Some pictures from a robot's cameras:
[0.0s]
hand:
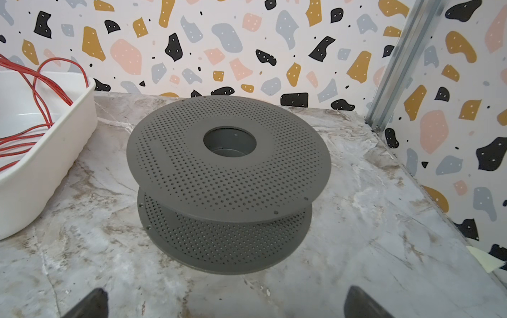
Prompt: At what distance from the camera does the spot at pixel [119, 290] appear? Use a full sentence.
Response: The estimated depth of the spot at pixel [119, 290] from the camera is 18.0 cm.

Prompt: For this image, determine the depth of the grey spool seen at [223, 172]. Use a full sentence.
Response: The estimated depth of the grey spool seen at [223, 172] from the camera is 20.5 cm.

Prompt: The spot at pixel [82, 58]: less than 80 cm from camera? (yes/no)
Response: yes

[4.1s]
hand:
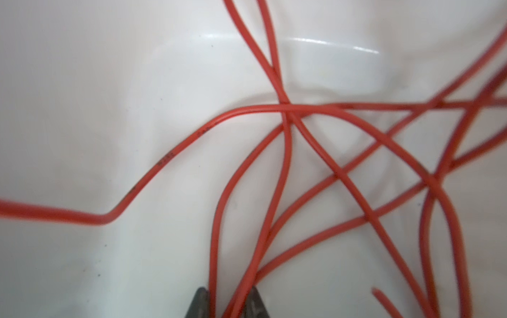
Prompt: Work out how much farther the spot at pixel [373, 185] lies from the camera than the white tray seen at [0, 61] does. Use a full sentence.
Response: Taking the white tray seen at [0, 61] as the reference, the spot at pixel [373, 185] is farther away by 6.0 cm.

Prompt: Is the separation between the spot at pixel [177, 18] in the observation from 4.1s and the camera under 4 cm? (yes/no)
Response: no

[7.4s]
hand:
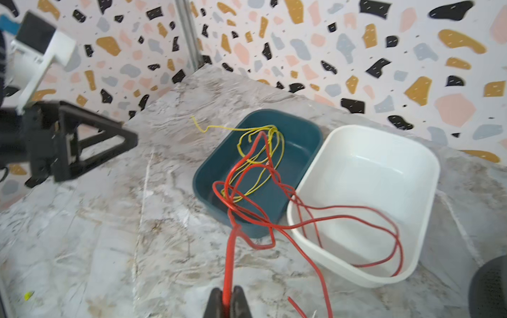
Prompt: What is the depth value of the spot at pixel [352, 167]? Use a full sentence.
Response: The distance from the camera to the spot at pixel [352, 167] is 48.2 cm.

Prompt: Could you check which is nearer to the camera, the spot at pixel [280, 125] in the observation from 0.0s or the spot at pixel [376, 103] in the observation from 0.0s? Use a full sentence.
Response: Of the spot at pixel [376, 103] in the observation from 0.0s and the spot at pixel [280, 125] in the observation from 0.0s, the one nearer the lens is the spot at pixel [280, 125] in the observation from 0.0s.

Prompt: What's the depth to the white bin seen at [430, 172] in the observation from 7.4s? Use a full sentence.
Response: The photo places the white bin seen at [430, 172] in the observation from 7.4s at a depth of 39.6 cm.

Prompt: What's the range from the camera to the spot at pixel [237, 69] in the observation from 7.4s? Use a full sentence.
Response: The distance between the lens and the spot at pixel [237, 69] in the observation from 7.4s is 75.8 cm.

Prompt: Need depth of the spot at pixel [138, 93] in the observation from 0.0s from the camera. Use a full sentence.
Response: The camera sees the spot at pixel [138, 93] in the observation from 0.0s at a depth of 47.0 cm.

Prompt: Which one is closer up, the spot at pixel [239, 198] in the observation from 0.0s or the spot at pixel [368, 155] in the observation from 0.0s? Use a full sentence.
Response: In the comparison between the spot at pixel [239, 198] in the observation from 0.0s and the spot at pixel [368, 155] in the observation from 0.0s, the closer to the camera is the spot at pixel [239, 198] in the observation from 0.0s.

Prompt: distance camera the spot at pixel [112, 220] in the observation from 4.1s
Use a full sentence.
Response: Looking through the camera, the spot at pixel [112, 220] in the observation from 4.1s is about 9.5 cm away.

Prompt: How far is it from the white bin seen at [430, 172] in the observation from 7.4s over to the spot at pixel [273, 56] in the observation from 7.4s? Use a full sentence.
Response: The 3D distance between the white bin seen at [430, 172] in the observation from 7.4s and the spot at pixel [273, 56] in the observation from 7.4s comes to 42.8 cm.

